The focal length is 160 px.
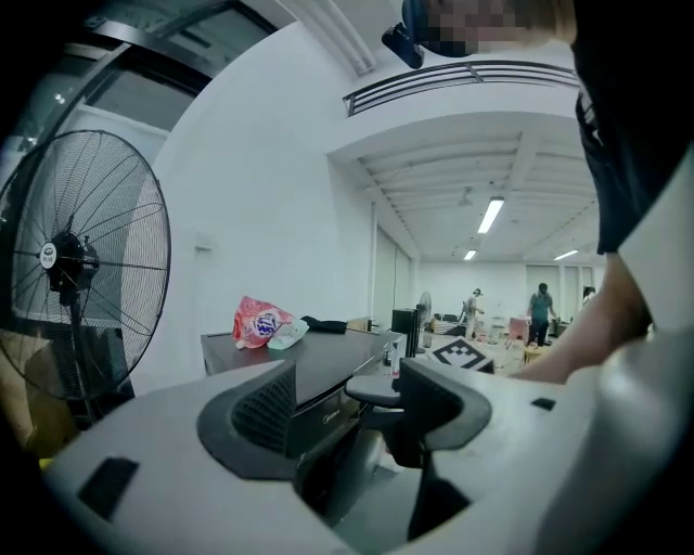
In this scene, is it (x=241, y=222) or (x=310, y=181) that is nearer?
(x=241, y=222)

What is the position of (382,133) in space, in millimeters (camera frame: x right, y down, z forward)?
(301, -1310, 1181)

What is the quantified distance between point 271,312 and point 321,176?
1.403 metres

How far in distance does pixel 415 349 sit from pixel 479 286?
316.1 cm

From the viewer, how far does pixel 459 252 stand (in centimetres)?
421.5

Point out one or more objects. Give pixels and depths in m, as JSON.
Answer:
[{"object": "machine", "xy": [316, 363], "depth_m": 0.399}]

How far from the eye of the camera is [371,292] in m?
2.290

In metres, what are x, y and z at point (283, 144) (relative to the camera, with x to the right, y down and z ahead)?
(-0.509, -1.044, 1.015)

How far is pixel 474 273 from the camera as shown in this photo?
4.163 metres

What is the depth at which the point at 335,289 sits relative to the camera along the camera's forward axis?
1.635m

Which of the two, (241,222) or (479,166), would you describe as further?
(479,166)

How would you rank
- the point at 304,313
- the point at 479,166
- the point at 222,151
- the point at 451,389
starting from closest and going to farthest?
1. the point at 451,389
2. the point at 222,151
3. the point at 304,313
4. the point at 479,166

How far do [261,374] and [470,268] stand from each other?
5576mm

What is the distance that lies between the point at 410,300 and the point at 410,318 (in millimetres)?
2320

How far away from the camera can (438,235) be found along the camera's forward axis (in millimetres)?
3644

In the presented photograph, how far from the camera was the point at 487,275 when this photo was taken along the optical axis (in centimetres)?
398.3

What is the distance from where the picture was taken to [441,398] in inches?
2.56

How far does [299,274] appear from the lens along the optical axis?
123.8 cm
